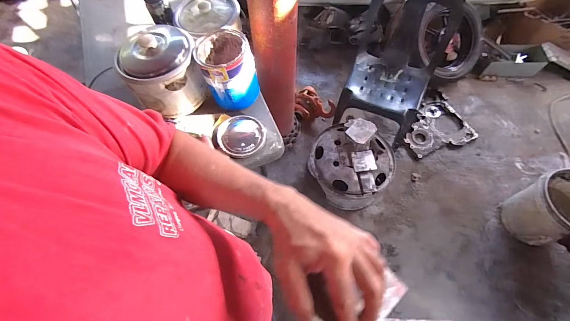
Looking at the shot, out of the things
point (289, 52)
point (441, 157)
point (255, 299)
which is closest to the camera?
point (255, 299)

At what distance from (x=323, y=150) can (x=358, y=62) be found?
1.746 ft

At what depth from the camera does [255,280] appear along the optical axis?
1.319 ft

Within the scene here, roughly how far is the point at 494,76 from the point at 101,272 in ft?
8.709

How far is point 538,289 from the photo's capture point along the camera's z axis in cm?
149.0

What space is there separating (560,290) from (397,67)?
4.821 feet

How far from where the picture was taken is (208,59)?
97.3cm

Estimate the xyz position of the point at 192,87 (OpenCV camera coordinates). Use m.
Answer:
(-0.297, -0.236, 0.906)

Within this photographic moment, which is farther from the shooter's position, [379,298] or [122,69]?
[122,69]

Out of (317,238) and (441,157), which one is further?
(441,157)

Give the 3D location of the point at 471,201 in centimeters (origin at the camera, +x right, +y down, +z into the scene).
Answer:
(107.6, 23.7, 162.8)

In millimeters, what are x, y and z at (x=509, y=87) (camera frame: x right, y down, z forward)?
(1677, -543, 2108)

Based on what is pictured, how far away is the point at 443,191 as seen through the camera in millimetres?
1635

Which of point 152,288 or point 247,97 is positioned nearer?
point 152,288

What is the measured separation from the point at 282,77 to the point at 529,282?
5.521ft

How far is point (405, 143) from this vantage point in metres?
1.766

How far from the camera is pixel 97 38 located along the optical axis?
1246 mm

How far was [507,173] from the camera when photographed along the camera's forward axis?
174.5cm

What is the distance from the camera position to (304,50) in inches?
85.72

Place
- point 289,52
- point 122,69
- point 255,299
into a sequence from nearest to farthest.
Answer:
point 255,299 → point 122,69 → point 289,52

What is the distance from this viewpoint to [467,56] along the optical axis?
197.4cm

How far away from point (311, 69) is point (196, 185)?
1.975 m

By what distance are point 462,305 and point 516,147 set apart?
112.6 centimetres
